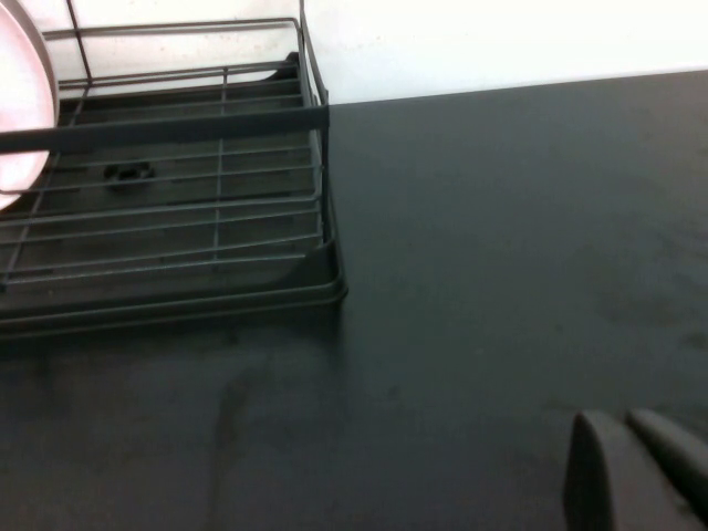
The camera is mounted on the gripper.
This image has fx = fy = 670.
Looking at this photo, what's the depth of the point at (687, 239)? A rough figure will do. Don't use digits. forty-six centimetres
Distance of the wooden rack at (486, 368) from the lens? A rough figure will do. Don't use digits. can't see any wooden rack
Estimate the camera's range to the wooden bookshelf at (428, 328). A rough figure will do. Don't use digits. not in view
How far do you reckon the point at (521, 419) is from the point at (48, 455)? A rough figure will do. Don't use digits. twenty-four centimetres
